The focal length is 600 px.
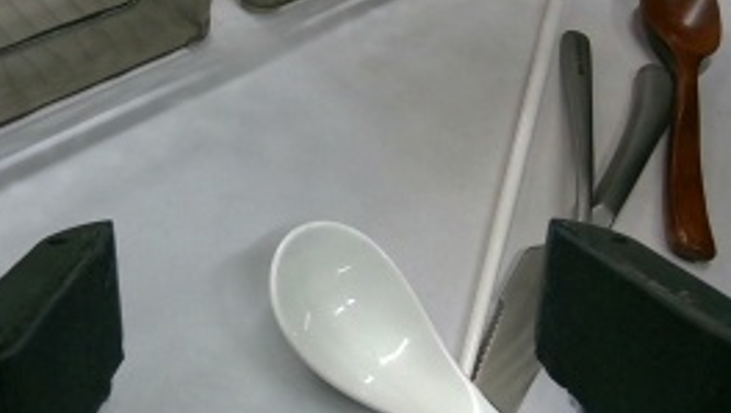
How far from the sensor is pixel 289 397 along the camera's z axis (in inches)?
6.52

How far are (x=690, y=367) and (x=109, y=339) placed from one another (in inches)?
3.01

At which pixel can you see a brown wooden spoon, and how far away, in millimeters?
(682, 59), 295 millimeters

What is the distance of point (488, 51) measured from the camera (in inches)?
11.14

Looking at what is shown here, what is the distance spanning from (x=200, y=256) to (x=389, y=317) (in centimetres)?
6.1

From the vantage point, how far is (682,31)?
0.305 m

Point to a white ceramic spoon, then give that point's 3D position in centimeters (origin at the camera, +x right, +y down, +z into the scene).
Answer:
(372, 339), at (0.1, 3.9, 17.6)

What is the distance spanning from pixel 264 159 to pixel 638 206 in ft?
0.475

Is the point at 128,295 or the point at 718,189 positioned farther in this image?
the point at 718,189

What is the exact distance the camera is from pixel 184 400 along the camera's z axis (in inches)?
6.17

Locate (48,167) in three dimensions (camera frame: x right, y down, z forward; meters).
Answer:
(-0.105, -0.013, 0.186)

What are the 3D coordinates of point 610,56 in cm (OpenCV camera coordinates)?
(11.4, -7.1, 30.4)

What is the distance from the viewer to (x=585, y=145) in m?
0.254

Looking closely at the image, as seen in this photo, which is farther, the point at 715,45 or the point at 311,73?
the point at 715,45

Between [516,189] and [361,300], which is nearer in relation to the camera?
[361,300]

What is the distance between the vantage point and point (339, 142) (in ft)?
0.743

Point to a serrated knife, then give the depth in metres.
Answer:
[491, 367], 0.186 metres

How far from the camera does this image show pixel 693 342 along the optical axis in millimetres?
75

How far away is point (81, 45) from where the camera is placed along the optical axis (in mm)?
190

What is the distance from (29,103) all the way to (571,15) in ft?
0.843
